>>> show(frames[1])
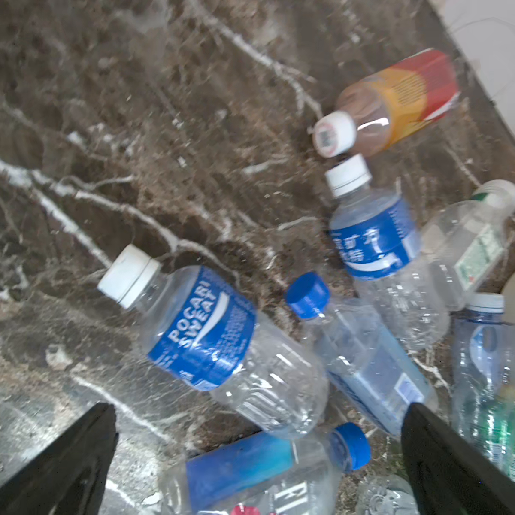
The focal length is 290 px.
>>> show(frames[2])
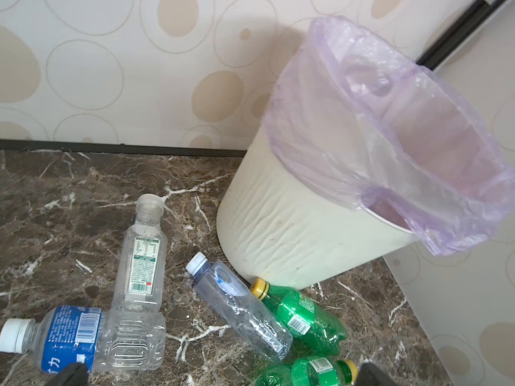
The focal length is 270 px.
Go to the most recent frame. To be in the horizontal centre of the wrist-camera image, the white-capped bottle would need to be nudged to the right.
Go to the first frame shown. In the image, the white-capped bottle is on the right.
